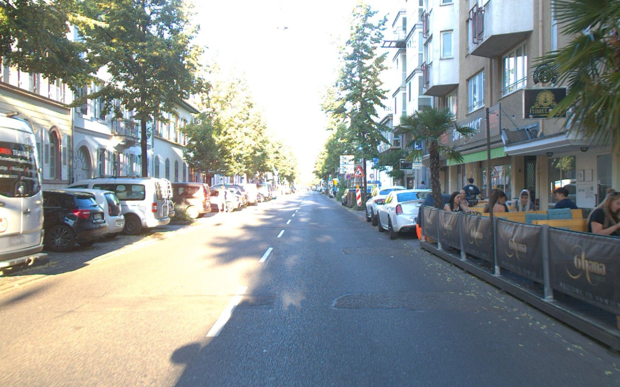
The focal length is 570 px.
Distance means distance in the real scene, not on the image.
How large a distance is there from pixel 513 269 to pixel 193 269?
5817 mm

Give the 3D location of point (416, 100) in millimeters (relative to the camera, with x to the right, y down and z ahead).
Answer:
(6831, -5678, 36127)

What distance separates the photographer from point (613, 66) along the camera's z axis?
17.1 feet

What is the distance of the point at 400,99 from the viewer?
42.6m

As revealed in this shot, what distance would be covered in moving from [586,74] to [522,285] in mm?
3255

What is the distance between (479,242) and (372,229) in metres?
12.0

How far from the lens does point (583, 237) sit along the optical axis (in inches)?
238

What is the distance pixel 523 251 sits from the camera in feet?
25.2

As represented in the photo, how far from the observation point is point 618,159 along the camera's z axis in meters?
14.1

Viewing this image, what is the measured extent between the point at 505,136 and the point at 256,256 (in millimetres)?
10206

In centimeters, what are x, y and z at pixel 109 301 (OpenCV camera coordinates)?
(-283, 145, 810)

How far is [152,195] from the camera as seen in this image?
18937mm

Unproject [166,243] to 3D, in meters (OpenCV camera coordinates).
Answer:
(-4.23, 1.40, 16.76)

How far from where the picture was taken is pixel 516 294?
8.37 m

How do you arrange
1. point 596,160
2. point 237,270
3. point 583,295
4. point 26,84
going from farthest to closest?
point 26,84
point 596,160
point 237,270
point 583,295

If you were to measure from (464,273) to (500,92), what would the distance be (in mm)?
14656

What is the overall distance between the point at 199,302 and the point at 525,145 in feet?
41.4

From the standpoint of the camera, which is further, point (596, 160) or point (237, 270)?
point (596, 160)

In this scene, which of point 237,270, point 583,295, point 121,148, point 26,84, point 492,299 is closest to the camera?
point 583,295

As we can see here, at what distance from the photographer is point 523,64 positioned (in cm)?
2064

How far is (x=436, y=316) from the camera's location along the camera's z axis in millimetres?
6792

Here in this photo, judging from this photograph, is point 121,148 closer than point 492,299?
No

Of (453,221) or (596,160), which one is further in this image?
(596,160)
